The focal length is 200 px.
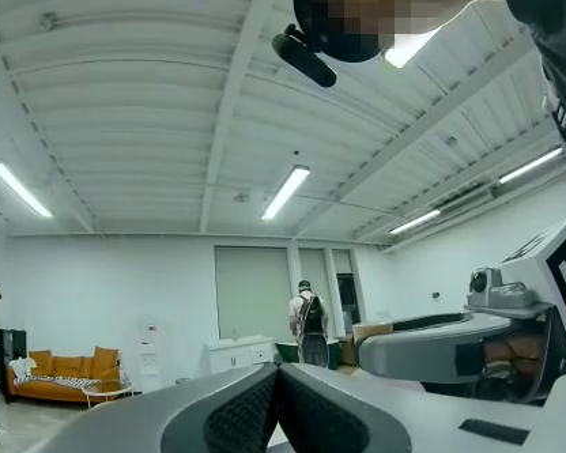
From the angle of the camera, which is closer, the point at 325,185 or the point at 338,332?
the point at 325,185

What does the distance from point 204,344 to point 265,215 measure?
8.737ft

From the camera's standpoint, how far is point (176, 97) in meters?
1.738

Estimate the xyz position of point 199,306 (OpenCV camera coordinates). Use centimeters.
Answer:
(-162.8, 151.0, 356.6)

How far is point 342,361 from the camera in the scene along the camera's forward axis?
12.457ft

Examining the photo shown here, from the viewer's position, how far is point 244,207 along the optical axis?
382.6 centimetres

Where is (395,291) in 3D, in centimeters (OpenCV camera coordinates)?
(369.1, 201.0, 599.2)

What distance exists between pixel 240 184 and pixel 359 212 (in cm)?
285.1

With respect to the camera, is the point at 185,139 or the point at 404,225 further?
the point at 404,225

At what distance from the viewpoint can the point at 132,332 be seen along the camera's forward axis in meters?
2.843

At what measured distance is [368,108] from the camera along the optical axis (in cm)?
215.8

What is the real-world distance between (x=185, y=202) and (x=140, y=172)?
3.168 feet

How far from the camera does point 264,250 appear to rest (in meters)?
4.798

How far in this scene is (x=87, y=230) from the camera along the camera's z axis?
3.012 metres

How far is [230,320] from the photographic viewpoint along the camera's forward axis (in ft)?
12.355

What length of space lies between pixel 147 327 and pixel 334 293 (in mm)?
4298

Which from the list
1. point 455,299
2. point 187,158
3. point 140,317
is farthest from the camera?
point 455,299

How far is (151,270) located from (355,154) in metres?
4.048

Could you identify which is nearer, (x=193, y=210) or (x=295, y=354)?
(x=295, y=354)

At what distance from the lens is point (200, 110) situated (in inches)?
76.27

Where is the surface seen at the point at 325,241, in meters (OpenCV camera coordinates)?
(1.182, 0.395, 5.610)

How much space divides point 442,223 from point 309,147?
14.856 feet

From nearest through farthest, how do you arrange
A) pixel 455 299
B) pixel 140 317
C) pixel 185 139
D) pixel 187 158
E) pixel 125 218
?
pixel 185 139
pixel 187 158
pixel 140 317
pixel 125 218
pixel 455 299
